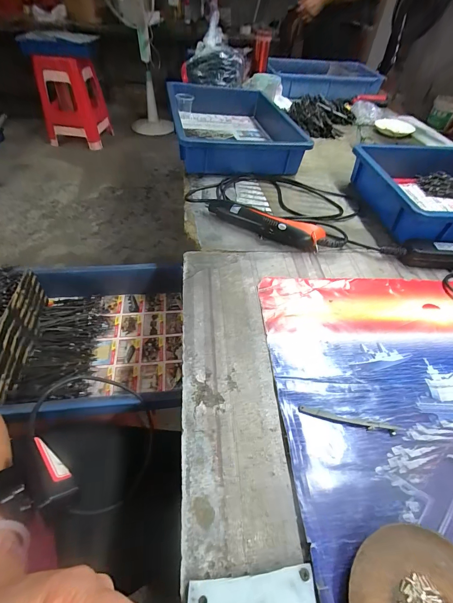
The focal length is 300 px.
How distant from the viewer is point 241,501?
260 millimetres

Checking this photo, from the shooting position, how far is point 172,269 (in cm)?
60.9

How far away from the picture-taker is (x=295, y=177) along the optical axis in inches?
26.31

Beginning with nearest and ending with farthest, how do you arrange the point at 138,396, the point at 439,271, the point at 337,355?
the point at 337,355 → the point at 138,396 → the point at 439,271

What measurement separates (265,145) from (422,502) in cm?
61.0

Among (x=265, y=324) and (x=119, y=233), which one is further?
(x=119, y=233)

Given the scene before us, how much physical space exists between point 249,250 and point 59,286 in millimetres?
397

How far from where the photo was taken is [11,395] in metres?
0.464

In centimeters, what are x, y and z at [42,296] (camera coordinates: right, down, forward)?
(-37.0, -0.9, 60.5)

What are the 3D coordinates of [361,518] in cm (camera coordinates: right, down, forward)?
(11.4, 18.5, 25.5)

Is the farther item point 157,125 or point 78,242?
point 157,125

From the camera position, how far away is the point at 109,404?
41.9 centimetres

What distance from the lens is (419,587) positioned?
22.5 centimetres

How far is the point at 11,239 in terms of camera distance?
1.519 meters

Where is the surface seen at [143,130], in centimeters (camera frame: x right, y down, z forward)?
(-63.3, -129.9, 228.5)

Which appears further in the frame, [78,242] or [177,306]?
[78,242]

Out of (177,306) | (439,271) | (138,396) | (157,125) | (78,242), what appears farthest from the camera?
(157,125)

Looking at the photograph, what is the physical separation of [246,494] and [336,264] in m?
0.355

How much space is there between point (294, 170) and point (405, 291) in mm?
364

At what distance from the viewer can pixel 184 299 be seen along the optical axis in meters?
0.419

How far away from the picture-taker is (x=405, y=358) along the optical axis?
37.1 centimetres

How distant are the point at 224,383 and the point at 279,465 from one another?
0.317 feet

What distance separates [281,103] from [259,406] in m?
1.049
